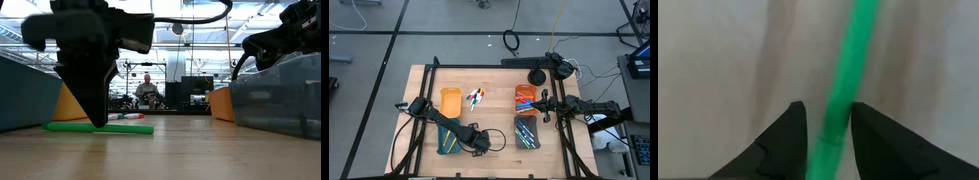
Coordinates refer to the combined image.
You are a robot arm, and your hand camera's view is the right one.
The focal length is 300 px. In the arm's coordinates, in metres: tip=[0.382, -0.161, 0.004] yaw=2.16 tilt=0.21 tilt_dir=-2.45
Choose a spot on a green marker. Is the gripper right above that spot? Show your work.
Green marker: at (852, 58)
Spot straight below the gripper: (825, 109)
Offset right in the image: about 0.010 m
Offset up in the image: about 0.020 m
Image right, in the arm's axes = (cos(yaw), sin(yaw)) = (cos(2.16), sin(2.16)) = (-0.556, 0.831)
Image up, in the arm's axes = (-sin(yaw), cos(yaw)) = (-0.831, -0.556)
Move = offset right * image right + offset up * image up = 0.010 * (-0.556, 0.831) + 0.020 * (-0.831, -0.556) = (-0.022, -0.003) m
Target = tip + move = (0.382, -0.161) + (-0.022, -0.003) = (0.360, -0.164) m
Distance to move = sqrt((-0.022)^2 + (-0.003)^2) = 0.022 m
Lined up (within 0.02 m)? 0.022 >= 0.02, so no
